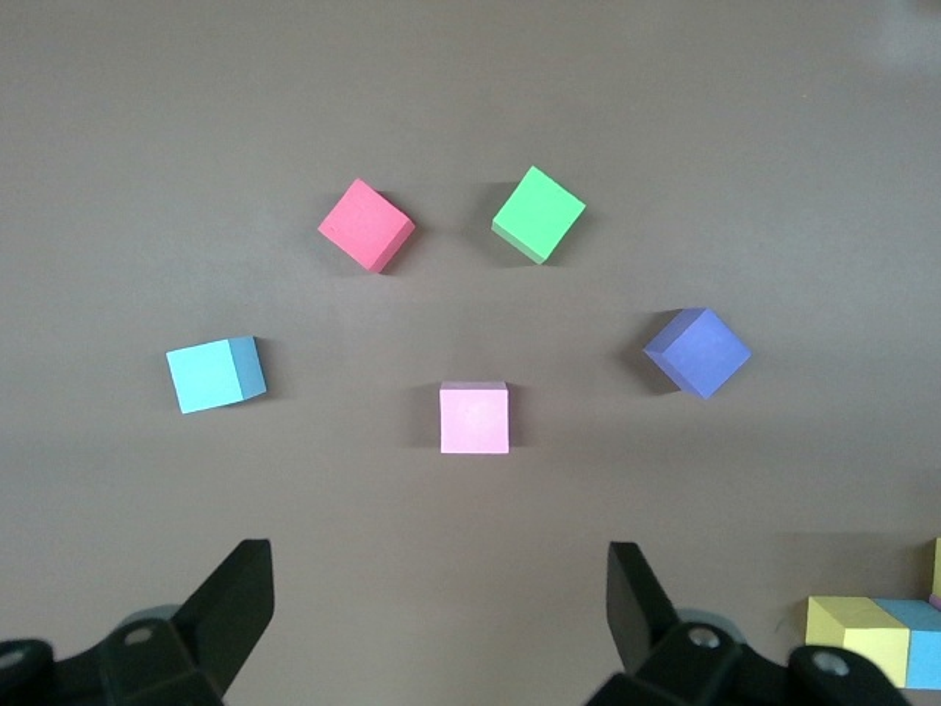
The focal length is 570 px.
For a person standing opposite the camera and facing it, which side of the green block @ (540, 212) is the pink block @ (363, 224) on from their point of view, left or right?

right

If the picture were mirrored horizontally, on which side of the green block @ (540, 212) would the purple block @ (697, 349) show up, right or left?

left

Scanning the photo bottom row first and moving up, which gets encountered later, the yellow foam block @ (850, 624) or the pink block @ (363, 224)?

the pink block

When the purple block @ (697, 349) is dragged toward the photo's centre, which side of it leads, right or left?

left

